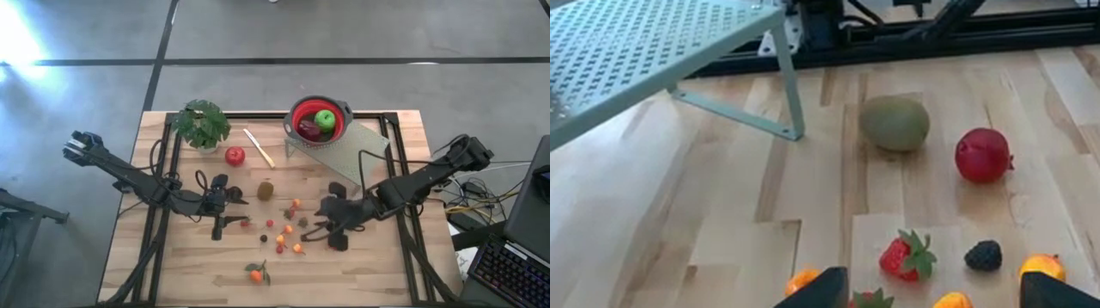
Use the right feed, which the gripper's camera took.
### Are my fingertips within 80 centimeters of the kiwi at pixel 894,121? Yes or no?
Yes

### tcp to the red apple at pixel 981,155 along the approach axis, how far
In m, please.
Around 0.315 meters

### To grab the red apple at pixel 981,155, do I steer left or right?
Right

